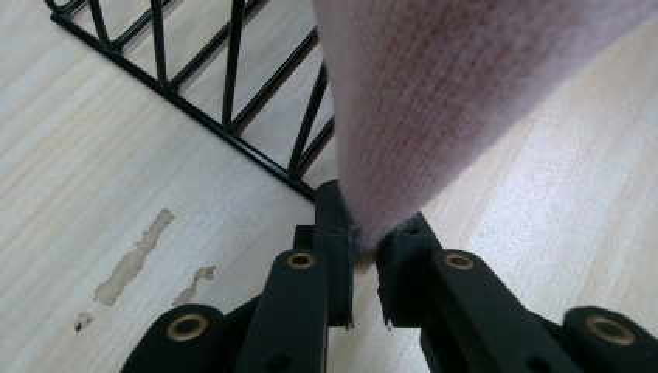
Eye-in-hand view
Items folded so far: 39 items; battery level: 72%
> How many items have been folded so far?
39 items
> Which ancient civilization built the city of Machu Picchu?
Machu Picchu was built by the Inca civilization.
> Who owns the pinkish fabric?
The photo can't tell me who owns it.
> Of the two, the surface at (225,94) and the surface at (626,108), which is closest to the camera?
The surface at (225,94)
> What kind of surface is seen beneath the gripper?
A light wood-grain surface
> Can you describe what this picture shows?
A black gripper holds a pinkish knitted fabric above a pale wood-grain surface, next to a black wire rack.
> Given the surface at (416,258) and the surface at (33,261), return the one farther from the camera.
The surface at (33,261)
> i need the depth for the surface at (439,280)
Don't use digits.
Seven centimetres
